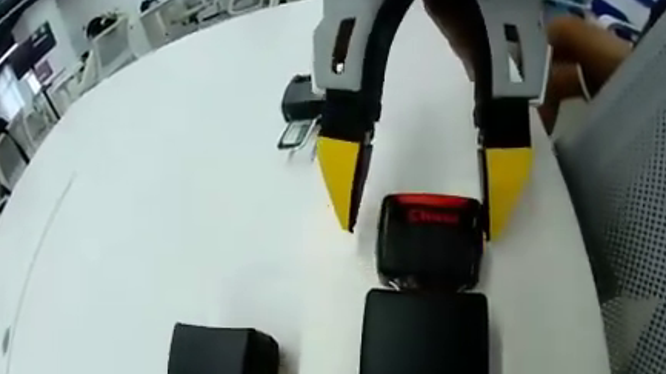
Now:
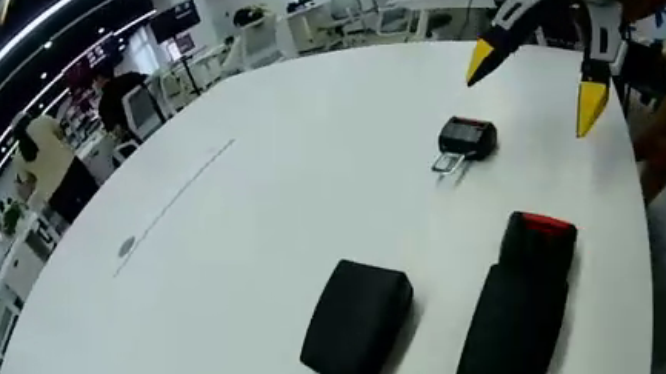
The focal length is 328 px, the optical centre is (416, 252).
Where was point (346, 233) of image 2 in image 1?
[185, 270]
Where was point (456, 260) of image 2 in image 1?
[322, 279]
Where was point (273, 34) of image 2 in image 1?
[125, 38]
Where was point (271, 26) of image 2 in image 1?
[124, 30]
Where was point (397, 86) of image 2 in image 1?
[236, 62]
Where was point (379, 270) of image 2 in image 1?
[223, 330]
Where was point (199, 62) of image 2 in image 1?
[59, 88]
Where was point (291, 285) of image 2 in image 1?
[143, 358]
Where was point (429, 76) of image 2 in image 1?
[273, 41]
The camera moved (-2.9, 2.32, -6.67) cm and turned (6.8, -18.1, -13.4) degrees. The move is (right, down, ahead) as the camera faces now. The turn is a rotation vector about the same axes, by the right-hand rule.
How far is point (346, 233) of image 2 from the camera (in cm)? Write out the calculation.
Match in image 1: (185, 270)
Lens distortion: too large to triangulate
Estimated depth ~ 27.6 cm
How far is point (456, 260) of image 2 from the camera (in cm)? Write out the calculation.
Match in image 1: (322, 279)
Lens distortion: small
With the camera's turn undone = (322, 279) rotated by (-6.8, 18.1, 13.4) degrees = (419, 307)
Parallax in y = 307 - 260 = 47 px
Pixels from centre = 307 - 252 = 55 px
Depth = (focal length * move down - pixels from centre * move ahead) / parallax = (328 * 2.32 - 55 * (-6.67)) / 47 = (760.96 - (-366.85)) / 47 = 1127.81 / 47 = 24.0 cm
